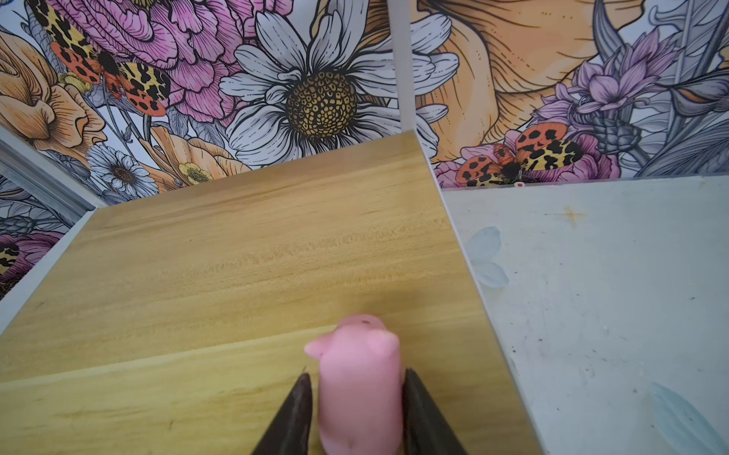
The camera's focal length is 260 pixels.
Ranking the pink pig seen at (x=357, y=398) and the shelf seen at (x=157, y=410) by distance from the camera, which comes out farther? the shelf
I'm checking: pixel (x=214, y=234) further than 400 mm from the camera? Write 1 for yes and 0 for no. 0
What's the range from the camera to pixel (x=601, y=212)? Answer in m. 0.306 m
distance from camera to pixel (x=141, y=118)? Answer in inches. 15.6 in
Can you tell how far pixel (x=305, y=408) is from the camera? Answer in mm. 78 mm
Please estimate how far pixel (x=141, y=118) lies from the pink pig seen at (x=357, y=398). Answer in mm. 515 mm
